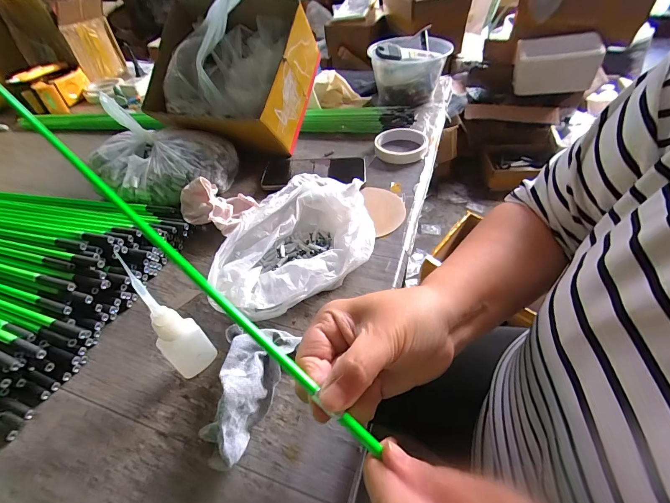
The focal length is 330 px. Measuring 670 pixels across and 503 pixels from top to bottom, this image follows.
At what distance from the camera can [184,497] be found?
0.798 feet

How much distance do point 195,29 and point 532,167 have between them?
150.9cm

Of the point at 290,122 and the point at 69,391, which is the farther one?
the point at 290,122

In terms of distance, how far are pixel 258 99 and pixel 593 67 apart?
147.6cm

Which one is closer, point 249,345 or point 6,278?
point 249,345

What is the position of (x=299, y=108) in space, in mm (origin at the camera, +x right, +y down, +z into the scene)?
(-59, -239, 544)

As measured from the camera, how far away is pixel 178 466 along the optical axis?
257mm

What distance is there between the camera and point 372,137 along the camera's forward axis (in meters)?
0.58

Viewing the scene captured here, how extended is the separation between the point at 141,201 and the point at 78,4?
2.121 ft

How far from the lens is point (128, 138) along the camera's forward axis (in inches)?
19.25

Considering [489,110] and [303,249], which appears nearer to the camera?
[303,249]

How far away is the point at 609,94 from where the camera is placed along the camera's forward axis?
1.60 meters

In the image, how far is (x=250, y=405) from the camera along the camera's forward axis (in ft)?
0.85

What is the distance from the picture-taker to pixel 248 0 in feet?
1.57

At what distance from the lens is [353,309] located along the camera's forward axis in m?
0.21

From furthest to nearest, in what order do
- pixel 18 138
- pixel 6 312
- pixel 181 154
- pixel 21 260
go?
pixel 18 138
pixel 181 154
pixel 21 260
pixel 6 312

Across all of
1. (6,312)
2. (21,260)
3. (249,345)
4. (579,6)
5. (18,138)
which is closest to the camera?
(249,345)

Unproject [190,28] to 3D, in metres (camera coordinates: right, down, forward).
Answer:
(-0.241, -0.371, 0.543)

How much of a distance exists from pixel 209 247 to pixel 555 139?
5.606ft

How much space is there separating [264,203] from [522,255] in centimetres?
27.7

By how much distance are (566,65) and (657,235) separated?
1.57 m

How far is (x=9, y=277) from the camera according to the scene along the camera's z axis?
1.140 feet

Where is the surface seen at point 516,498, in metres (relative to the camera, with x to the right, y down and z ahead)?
(0.078, 0.106, 0.140)
